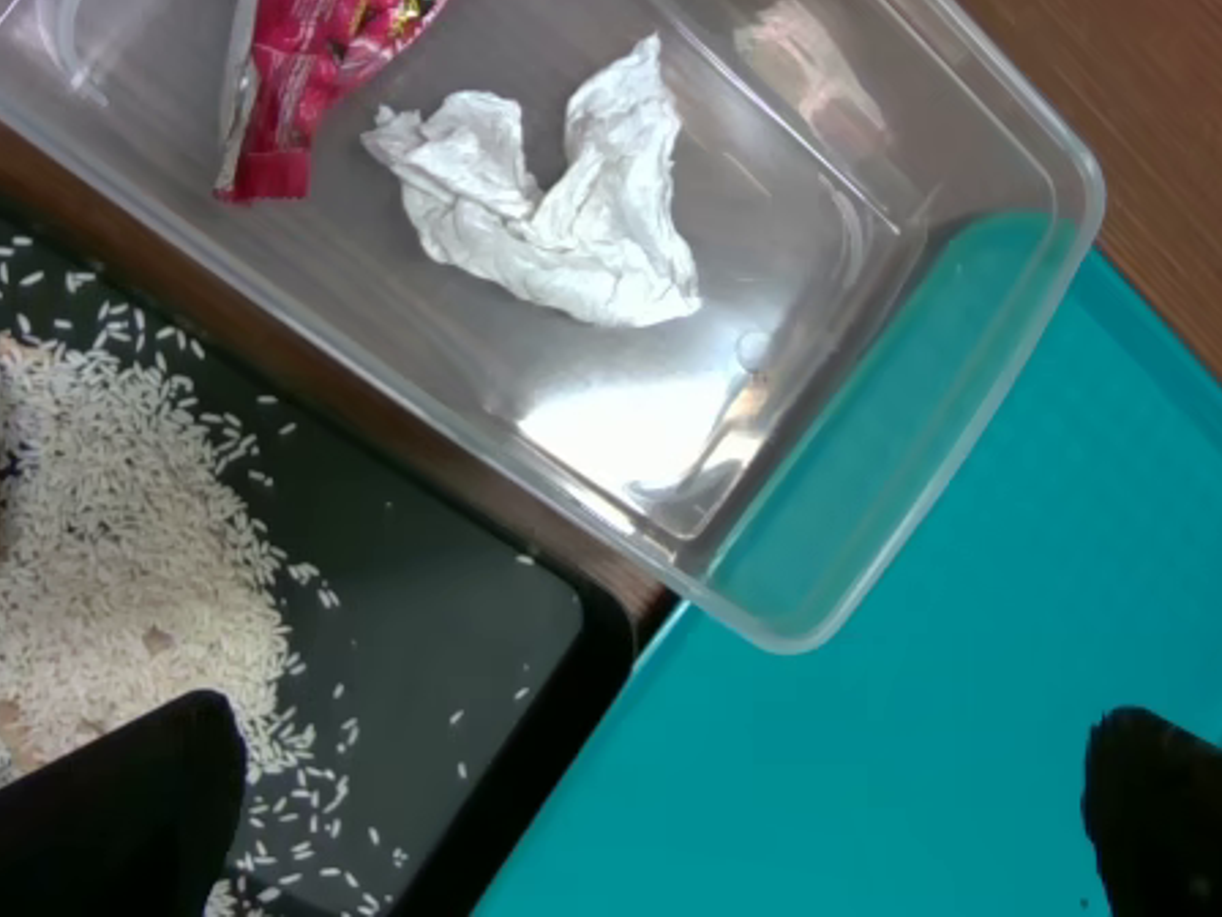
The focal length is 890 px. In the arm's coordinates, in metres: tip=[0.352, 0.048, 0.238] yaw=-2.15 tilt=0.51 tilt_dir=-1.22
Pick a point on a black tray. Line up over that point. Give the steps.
Black tray: pixel (467, 626)
Where the gripper would land: (459, 484)
Offset right in the picture ≈ 0.004 m
Offset up in the picture ≈ -0.054 m
Picture right, in the arm's axes = (cos(yaw), sin(yaw)) = (cos(-2.15), sin(-2.15)) = (-0.547, -0.837)
Picture up, in the arm's axes = (-sin(yaw), cos(yaw)) = (0.837, -0.547)
Move = offset right × picture right + offset up × picture up = 0.004 × (-0.547, -0.837) + (-0.054) × (0.837, -0.547) = (-0.047, 0.026) m
Goal = tip + move = (0.352, 0.048) + (-0.047, 0.026) = (0.305, 0.074) m
Distance to move = √((-0.047)² + 0.026²) = 0.054 m
Lined up before moving (within 0.02 m)? 0.054 ≥ 0.02, so no
